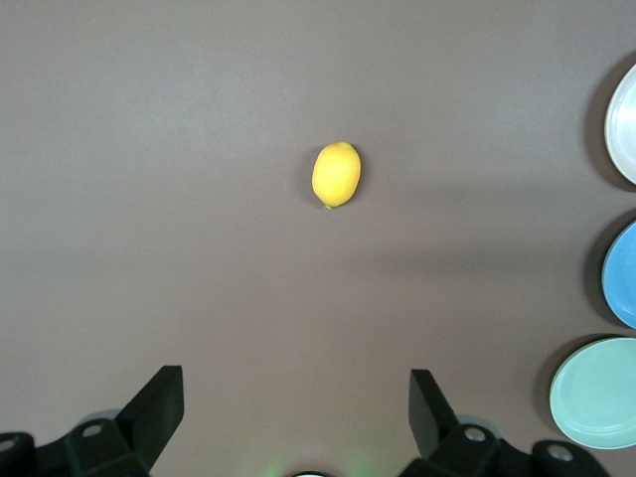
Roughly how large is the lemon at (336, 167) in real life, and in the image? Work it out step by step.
Physical size ≈ 8.2 cm
Endpoints: (336, 143), (336, 206)
Size in pixels = 206 - 143 = 63 px
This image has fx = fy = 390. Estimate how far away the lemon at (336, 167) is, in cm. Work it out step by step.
Distance from the camera = focal length · physical size / size in pixels = 390 · 8.2 / 63 = 50.8 cm
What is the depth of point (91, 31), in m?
0.522
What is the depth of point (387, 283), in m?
0.590
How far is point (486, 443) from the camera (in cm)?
10.1
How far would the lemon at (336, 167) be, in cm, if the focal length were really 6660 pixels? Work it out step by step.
Distance from the camera = focal length · physical size / size in pixels = 6660 · 8.2 / 63 = 866.9 cm
